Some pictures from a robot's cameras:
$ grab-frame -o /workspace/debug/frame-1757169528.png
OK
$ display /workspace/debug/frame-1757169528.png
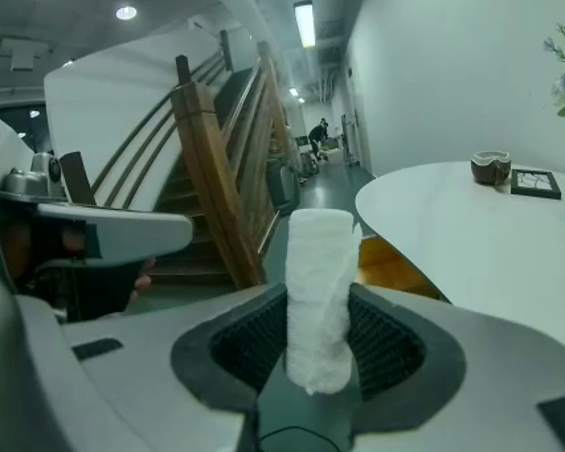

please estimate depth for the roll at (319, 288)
about 99 mm
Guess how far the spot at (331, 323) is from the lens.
about 97 mm
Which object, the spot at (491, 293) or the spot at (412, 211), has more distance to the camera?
the spot at (412, 211)
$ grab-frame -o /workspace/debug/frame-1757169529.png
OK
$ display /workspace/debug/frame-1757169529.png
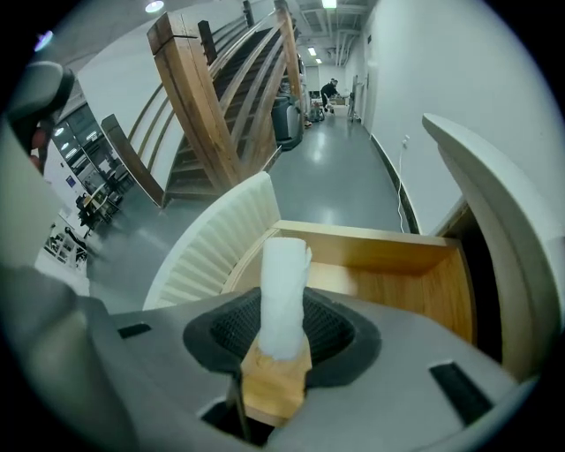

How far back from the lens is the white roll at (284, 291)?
about 94 mm
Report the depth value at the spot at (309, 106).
about 2240 mm
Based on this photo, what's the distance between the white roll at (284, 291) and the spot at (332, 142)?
about 2235 mm
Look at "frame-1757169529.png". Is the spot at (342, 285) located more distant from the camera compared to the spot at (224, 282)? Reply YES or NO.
YES
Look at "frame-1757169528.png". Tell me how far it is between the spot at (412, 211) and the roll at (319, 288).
about 344 mm
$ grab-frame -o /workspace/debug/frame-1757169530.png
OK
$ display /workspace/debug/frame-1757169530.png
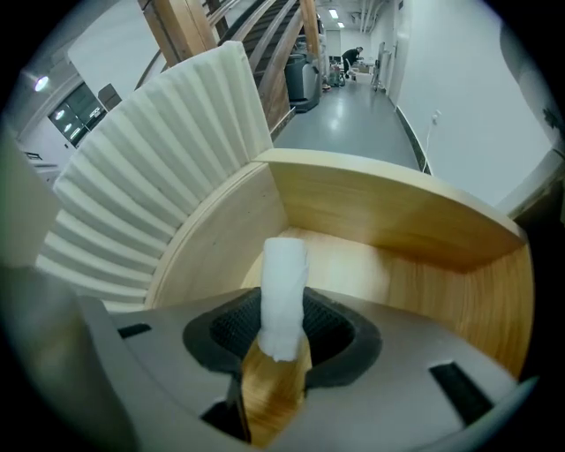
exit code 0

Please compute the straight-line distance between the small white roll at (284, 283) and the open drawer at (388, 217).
about 93 mm
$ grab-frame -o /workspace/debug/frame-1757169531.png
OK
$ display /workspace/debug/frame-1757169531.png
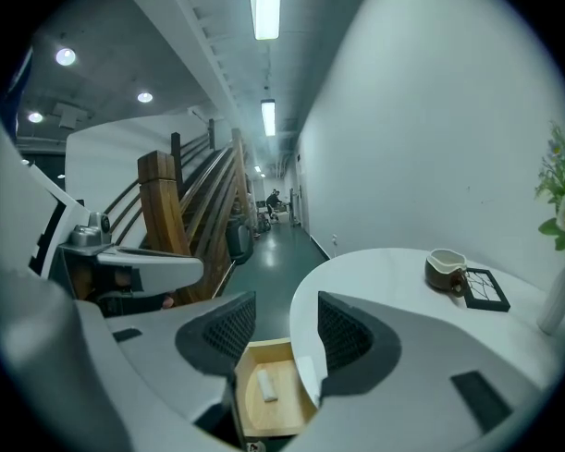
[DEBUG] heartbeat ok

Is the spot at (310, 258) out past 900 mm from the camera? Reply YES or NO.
YES
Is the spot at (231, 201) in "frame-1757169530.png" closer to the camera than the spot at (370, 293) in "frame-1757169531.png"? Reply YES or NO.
YES
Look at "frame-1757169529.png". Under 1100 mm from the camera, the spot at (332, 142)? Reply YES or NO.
NO
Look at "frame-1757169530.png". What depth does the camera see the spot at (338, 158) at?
about 74 mm
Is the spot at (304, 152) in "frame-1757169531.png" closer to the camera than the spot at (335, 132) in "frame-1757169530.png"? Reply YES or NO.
NO
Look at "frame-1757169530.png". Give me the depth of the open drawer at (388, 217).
about 87 mm
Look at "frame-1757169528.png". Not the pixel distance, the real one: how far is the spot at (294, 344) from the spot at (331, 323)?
about 24 mm
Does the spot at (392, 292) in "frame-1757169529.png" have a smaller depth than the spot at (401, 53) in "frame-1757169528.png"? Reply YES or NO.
YES
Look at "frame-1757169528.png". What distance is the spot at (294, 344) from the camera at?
about 104 mm
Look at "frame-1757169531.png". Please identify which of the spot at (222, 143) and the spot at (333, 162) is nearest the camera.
the spot at (333, 162)
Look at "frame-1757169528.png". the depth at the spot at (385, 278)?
about 510 mm
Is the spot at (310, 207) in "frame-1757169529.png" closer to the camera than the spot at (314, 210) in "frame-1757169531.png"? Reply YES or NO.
YES
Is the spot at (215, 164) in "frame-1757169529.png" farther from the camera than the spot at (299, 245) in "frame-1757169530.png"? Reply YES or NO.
YES
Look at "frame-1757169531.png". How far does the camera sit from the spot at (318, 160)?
about 1750 mm
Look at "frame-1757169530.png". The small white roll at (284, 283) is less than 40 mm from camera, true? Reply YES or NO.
NO
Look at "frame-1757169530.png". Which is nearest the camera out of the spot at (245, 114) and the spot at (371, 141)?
the spot at (245, 114)
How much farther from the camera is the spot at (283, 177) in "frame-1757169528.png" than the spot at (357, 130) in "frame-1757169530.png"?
1235 mm
